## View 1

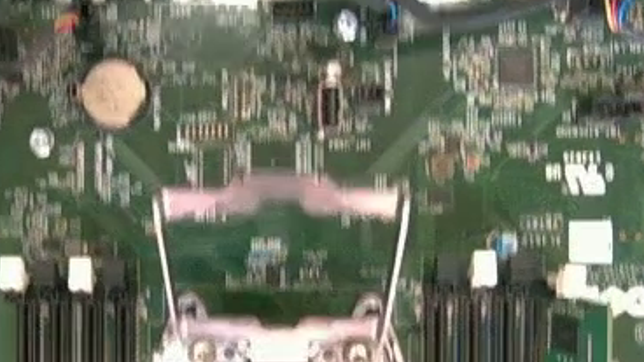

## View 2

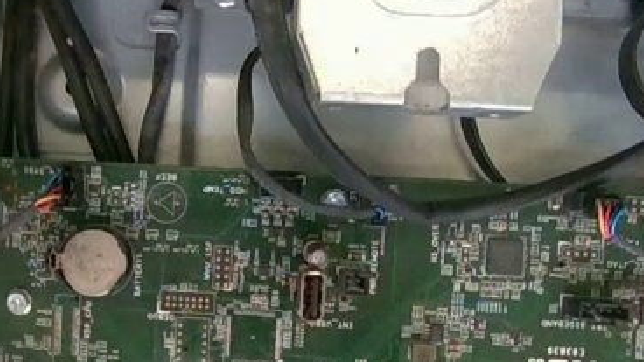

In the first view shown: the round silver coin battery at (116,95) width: 2.1 cm
